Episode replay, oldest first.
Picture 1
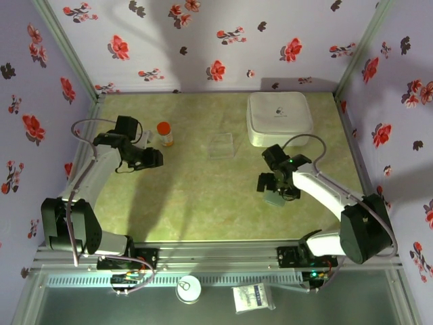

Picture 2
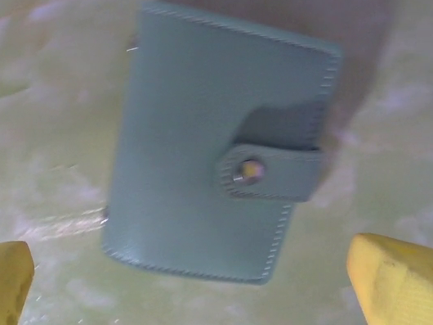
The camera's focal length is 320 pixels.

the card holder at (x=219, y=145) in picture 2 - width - 3.1 inches
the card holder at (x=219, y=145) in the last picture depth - 4.7 inches
